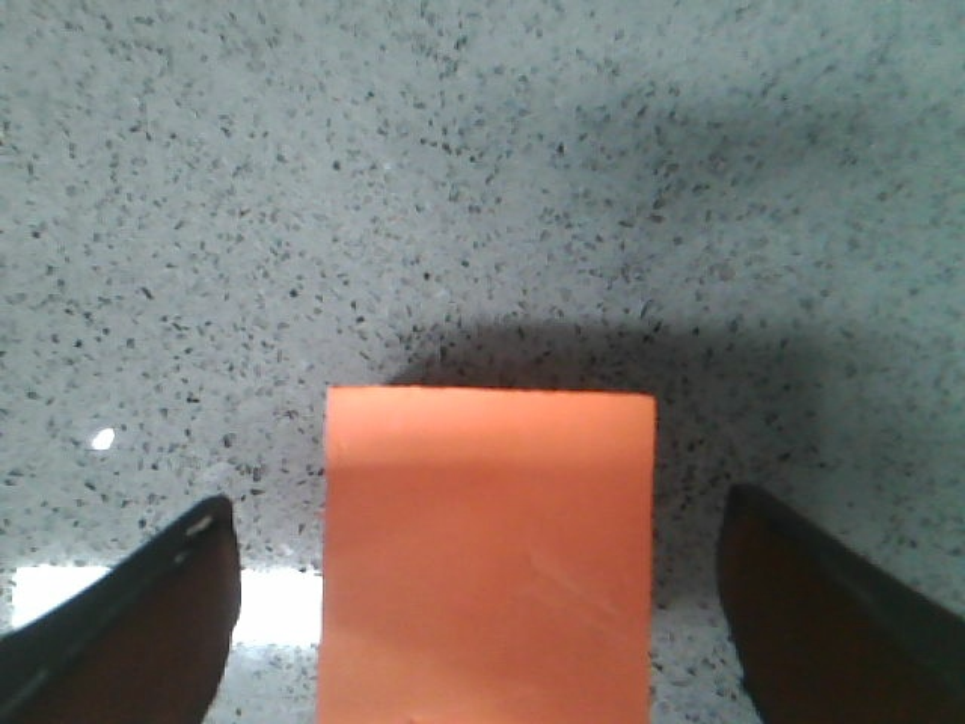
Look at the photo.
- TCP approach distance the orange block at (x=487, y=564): 1 centimeter
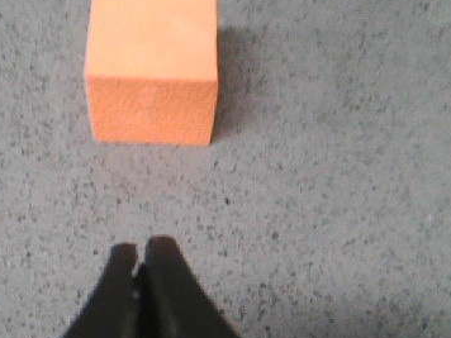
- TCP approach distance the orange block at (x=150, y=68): 16 centimeters
